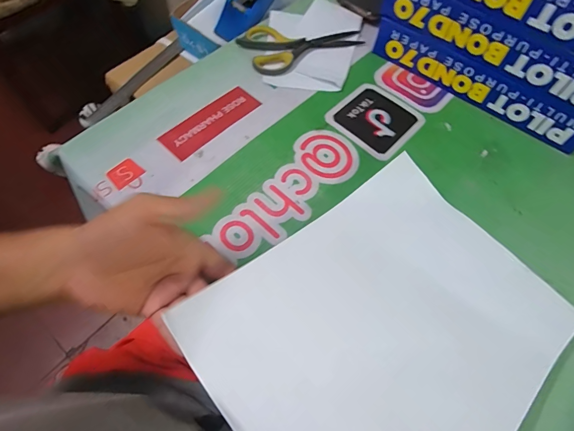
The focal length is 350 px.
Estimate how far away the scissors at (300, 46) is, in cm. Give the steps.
Edge pixels: (237, 38), (361, 44)
Actual span across the view ≈ 17.0 cm
Span in pixels = √((361 − 237)² + (44 − 38)²) = 124 px
Depth = focal length × actual span ÷ span in pixels = 350 × 17.0 ÷ 124 = 48.0 cm
